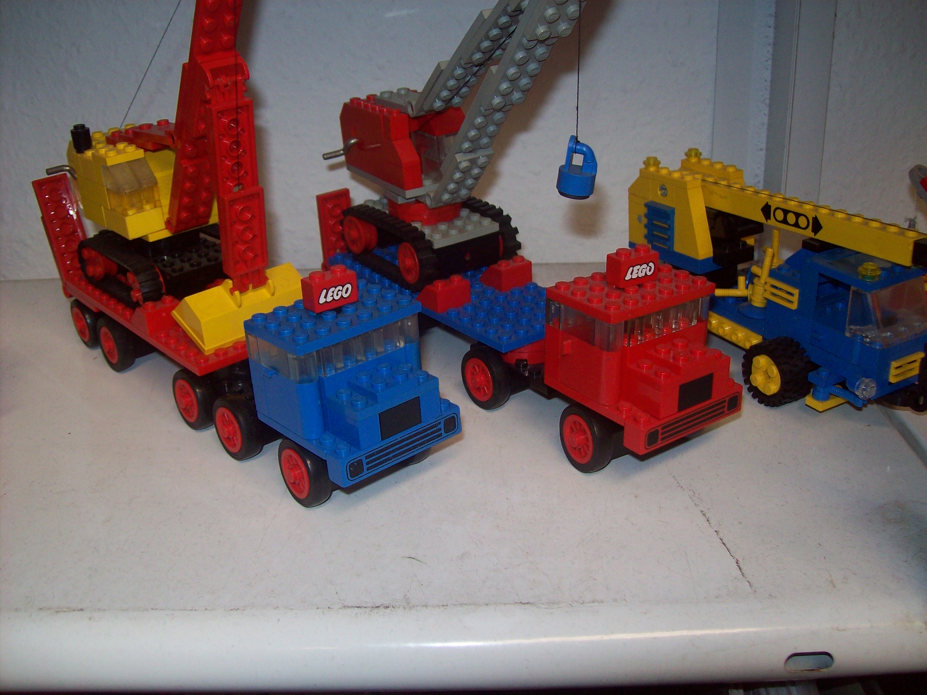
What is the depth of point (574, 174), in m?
0.30
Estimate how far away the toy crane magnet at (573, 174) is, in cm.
30.7
